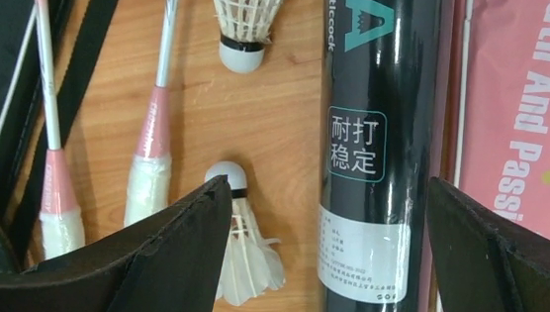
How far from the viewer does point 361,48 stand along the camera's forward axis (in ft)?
0.618

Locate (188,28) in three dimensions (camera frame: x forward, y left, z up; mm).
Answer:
(279, 55, 82)

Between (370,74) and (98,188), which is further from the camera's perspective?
(98,188)

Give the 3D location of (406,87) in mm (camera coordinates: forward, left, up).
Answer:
(187, -60, 31)

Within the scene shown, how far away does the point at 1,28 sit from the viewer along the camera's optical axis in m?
0.305

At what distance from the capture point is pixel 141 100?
0.995ft

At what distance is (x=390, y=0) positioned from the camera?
17.7cm

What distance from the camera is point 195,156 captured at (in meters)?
0.302

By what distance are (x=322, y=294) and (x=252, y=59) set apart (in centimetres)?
13.9

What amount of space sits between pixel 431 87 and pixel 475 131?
54mm

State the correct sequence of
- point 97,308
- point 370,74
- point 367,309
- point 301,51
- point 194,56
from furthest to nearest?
point 194,56
point 301,51
point 367,309
point 370,74
point 97,308

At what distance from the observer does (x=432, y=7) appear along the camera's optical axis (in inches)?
7.08

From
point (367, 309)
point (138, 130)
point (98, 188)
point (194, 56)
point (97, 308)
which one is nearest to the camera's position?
point (97, 308)

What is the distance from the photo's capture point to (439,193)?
0.127m

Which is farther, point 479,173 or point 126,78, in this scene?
point 126,78

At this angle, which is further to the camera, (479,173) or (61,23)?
(61,23)

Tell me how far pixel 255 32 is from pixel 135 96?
0.109 meters

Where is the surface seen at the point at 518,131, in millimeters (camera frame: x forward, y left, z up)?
(219, -134, 13)

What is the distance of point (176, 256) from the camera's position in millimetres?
100

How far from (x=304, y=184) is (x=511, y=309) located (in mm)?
210

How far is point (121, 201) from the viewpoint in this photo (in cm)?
33.0

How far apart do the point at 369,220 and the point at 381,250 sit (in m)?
0.017

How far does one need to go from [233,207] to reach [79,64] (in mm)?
149
